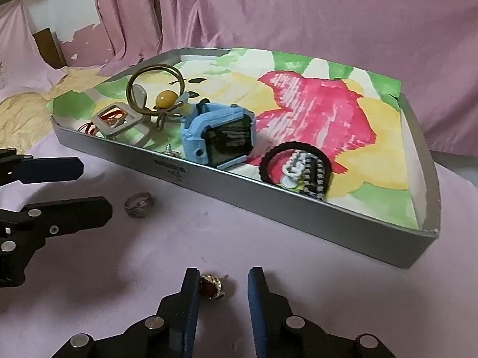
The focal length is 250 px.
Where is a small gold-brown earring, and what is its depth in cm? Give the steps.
Location: (214, 287)
Endpoints: (212, 274), (212, 299)
Span in the image = 299 - 274 = 25 px
Actual span ≈ 1.3 cm
Depth = focal length × actual span / span in the image = 250 × 1.3 / 25 = 13.0 cm
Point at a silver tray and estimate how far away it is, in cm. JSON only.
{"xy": [300, 208], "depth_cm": 12.5}
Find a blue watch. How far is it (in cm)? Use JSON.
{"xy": [219, 134], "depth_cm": 15.5}
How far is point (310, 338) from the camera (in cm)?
6.8
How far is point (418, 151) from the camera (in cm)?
15.7
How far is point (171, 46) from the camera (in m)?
0.90
